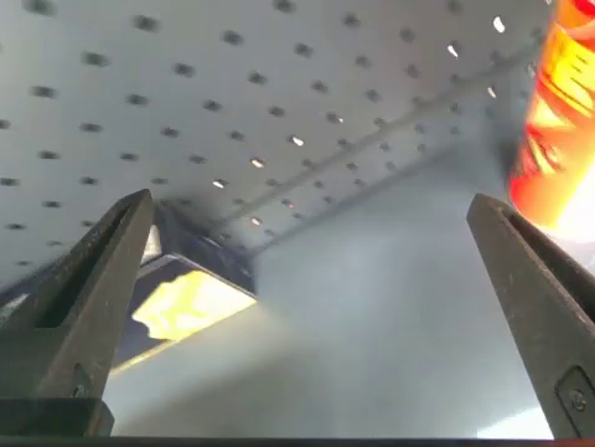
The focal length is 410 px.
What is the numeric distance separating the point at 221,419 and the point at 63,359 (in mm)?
204

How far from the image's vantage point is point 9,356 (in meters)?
0.067

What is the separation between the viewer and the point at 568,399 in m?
0.082

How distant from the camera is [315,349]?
25.2 centimetres

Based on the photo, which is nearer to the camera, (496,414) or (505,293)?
(505,293)

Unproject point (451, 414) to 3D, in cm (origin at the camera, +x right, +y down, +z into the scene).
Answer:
(8.2, 10.1, 21.7)

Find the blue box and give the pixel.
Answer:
(186, 298)

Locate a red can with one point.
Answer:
[589, 112]

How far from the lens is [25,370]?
65mm

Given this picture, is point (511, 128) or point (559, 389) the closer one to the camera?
point (559, 389)

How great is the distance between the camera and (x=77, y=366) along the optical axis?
0.076 meters

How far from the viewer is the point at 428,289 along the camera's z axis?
0.249 meters

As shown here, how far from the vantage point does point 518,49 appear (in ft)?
0.759

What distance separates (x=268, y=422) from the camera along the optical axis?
241 millimetres

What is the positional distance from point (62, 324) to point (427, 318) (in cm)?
21.0

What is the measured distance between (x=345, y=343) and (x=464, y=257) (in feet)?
0.292

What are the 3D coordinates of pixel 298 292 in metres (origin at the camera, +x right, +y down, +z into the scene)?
(0.000, 0.046, 0.271)

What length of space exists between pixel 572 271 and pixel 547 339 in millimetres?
16
